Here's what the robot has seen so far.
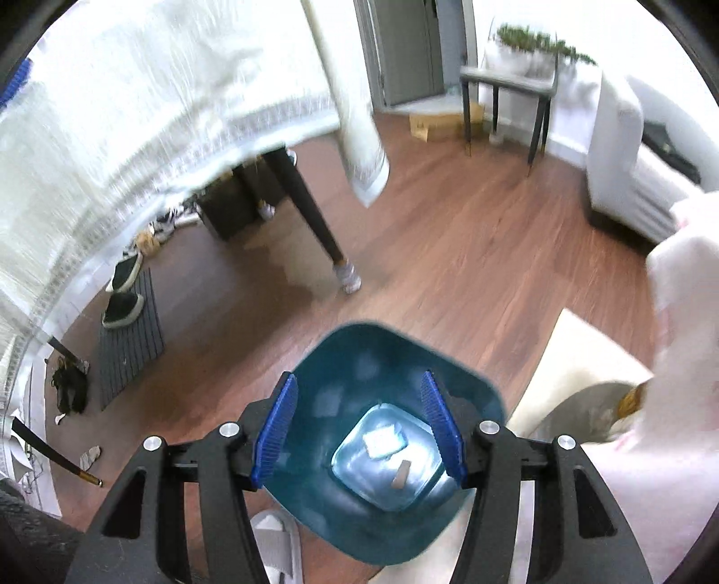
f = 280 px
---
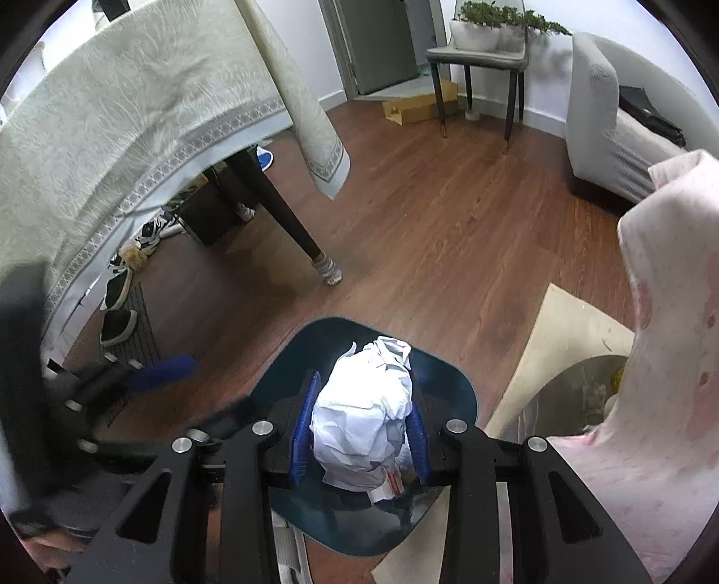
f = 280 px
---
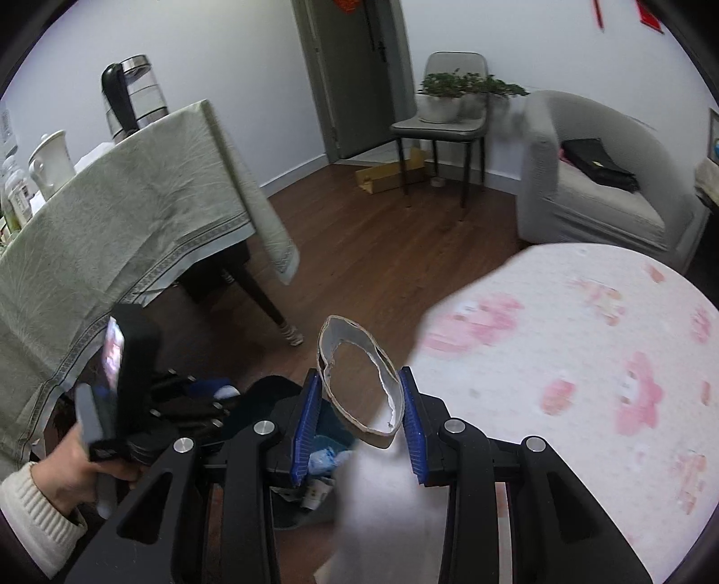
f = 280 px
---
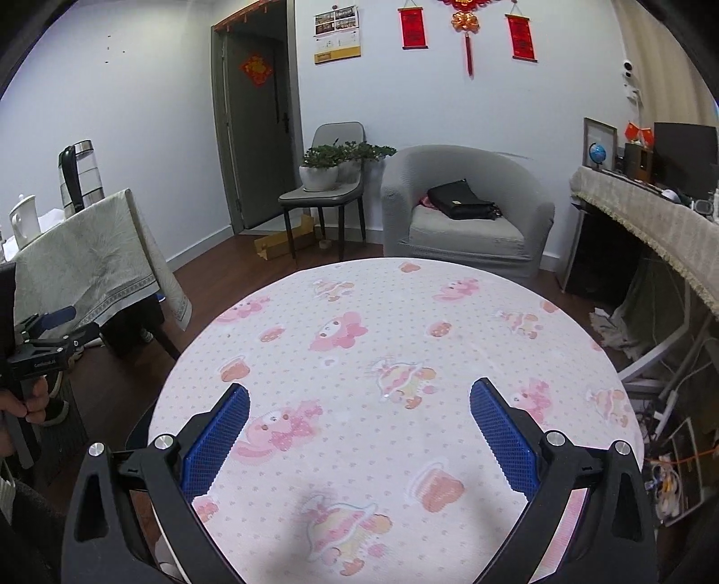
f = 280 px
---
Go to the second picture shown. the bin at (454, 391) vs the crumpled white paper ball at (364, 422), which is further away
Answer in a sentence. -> Comparing how far the bin at (454, 391) and the crumpled white paper ball at (364, 422) are from the camera, the farther is the bin.
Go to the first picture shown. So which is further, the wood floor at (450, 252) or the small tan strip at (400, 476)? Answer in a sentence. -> Between the wood floor at (450, 252) and the small tan strip at (400, 476), the object deeper in the scene is the wood floor.
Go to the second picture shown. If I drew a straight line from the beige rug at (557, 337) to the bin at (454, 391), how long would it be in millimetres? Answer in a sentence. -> The distance from the beige rug at (557, 337) to the bin at (454, 391) is 418mm.
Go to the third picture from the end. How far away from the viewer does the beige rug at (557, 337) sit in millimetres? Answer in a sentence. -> The camera sees the beige rug at (557, 337) at a depth of 500mm.
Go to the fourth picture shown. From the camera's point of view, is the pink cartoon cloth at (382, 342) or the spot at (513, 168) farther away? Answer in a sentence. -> For the spot at (513, 168) versus the pink cartoon cloth at (382, 342), the deeper object is the spot at (513, 168).
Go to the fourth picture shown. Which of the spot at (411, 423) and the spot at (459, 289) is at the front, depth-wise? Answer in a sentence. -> Between the spot at (411, 423) and the spot at (459, 289), the one that comes first in depth is the spot at (411, 423).
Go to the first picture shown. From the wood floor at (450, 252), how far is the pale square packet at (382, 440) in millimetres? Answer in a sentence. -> A string stretched from the wood floor at (450, 252) to the pale square packet at (382, 440) would measure 536mm.
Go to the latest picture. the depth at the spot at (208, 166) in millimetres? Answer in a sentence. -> The spot at (208, 166) is at a depth of 1850mm.
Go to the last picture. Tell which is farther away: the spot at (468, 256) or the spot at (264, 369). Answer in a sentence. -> Of the spot at (468, 256) and the spot at (264, 369), the camera is farther from the spot at (468, 256).
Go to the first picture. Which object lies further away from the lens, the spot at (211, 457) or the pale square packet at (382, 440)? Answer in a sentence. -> In terms of distance to the camera, between the spot at (211, 457) and the pale square packet at (382, 440) the larger belongs to the pale square packet at (382, 440).
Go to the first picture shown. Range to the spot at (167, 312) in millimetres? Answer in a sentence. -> The picture puts the spot at (167, 312) at a depth of 801mm.
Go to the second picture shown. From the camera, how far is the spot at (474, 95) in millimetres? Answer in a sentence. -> The camera's distance to the spot at (474, 95) comes out to 1133mm.
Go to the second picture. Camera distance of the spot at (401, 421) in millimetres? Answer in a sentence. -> The camera sees the spot at (401, 421) at a depth of 92mm.
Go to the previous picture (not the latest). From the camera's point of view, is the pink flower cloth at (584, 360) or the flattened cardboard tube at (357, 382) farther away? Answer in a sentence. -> Between the pink flower cloth at (584, 360) and the flattened cardboard tube at (357, 382), the one that lies farther from the camera is the flattened cardboard tube.
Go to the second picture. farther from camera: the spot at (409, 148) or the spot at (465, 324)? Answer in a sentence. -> Between the spot at (409, 148) and the spot at (465, 324), the one lying at greater depth is the spot at (409, 148).
